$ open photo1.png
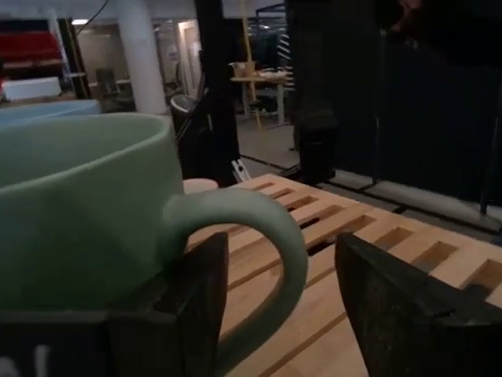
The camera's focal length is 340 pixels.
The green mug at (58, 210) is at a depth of 6.8 centimetres.
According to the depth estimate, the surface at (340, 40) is 311.0 centimetres from the camera.
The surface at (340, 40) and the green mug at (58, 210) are 344.6 centimetres apart.
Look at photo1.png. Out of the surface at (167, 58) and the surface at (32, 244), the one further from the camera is the surface at (167, 58).
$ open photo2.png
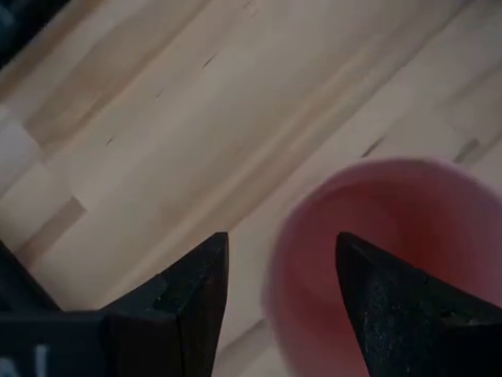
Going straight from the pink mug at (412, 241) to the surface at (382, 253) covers 11.7 centimetres.
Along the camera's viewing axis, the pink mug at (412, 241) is 19.0 centimetres out.
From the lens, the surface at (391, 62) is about 20.3 centimetres away.
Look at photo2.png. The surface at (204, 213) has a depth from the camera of 20.9 centimetres.
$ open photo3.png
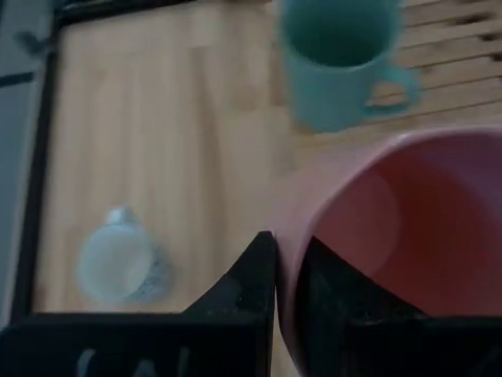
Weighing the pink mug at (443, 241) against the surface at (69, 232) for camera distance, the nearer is the pink mug at (443, 241).
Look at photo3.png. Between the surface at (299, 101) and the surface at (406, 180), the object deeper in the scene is the surface at (299, 101).
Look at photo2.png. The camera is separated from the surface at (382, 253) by 8.9 centimetres.
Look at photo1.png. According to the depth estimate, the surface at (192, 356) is 6.6 centimetres from the camera.
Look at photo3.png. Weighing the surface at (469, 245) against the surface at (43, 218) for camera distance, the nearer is the surface at (469, 245).
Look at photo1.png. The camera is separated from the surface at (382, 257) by 8.3 centimetres.
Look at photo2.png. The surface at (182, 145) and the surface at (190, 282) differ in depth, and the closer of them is the surface at (190, 282).
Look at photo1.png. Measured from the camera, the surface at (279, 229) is 8.9 centimetres away.
